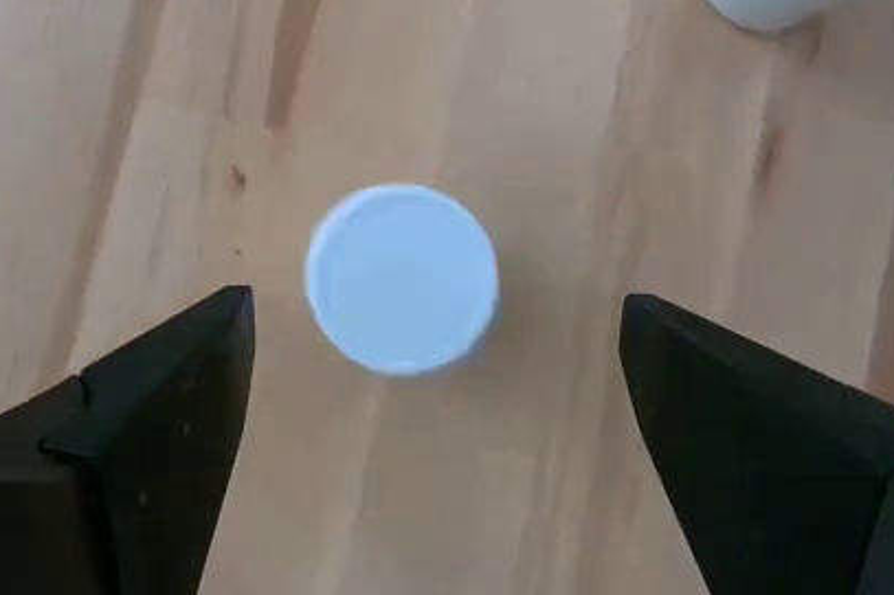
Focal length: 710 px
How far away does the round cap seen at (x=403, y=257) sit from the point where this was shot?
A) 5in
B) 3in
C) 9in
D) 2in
A
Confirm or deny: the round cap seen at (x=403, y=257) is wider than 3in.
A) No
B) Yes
A
